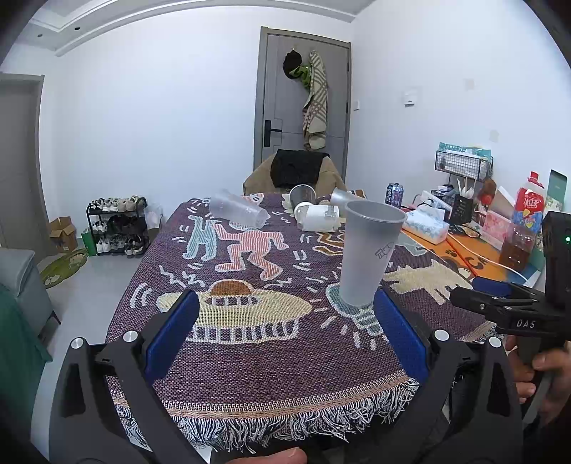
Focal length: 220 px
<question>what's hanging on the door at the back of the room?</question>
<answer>a dark cap and a striped cloth or garment</answer>
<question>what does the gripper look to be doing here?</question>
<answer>reaching toward cups on a table</answer>
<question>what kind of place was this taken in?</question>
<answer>It's an indoor room with white walls, a grey door and a cloth-covered table.</answer>
<question>Could you estimate how far the tall frosted grey cup at column 368, row 255 is from the camera in cm?</question>
<answer>~26 centimeters</answer>
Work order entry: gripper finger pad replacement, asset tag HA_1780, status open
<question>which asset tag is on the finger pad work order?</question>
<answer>The asset tag is HA_1780.</answer>
<question>Work out how far the patterned woven cloth at column 250, row 350 is from the camera's viewpoint. Give it in cm.</question>
<answer>~23 centimeters</answer>
